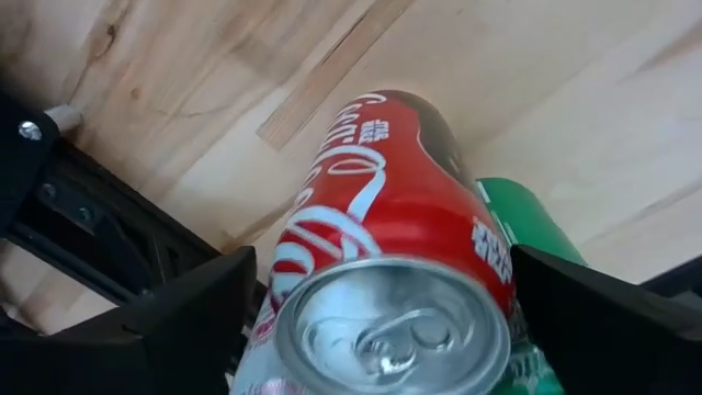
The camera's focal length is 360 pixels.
1. How deep is the green can at [531, 224] relative to the fingertips, in the gripper's pointing direction? Give it in centimetres.
Roughly 4 cm ahead of the tips.
2. how to center the jaws on the red cola can at [383, 252]? left or right, up or down, how much
Give it in centimetres.
The offset is 0 cm left and 2 cm up.
3. You're trying to reach the green can at [531, 224]. Move left or right?
Looks like right.
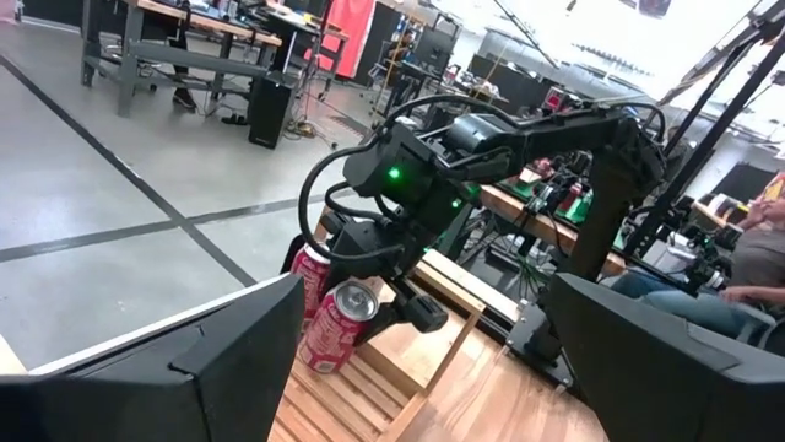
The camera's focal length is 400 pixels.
4. How deep is the can relative to the fingertips, in the gripper's pointing direction? Give it in centimetres.
Roughly 31 cm ahead of the tips.
5. how to center the jaws on the can? left or right, up or down, how much
Give it in centimetres.
The offset is 8 cm left and 22 cm down.
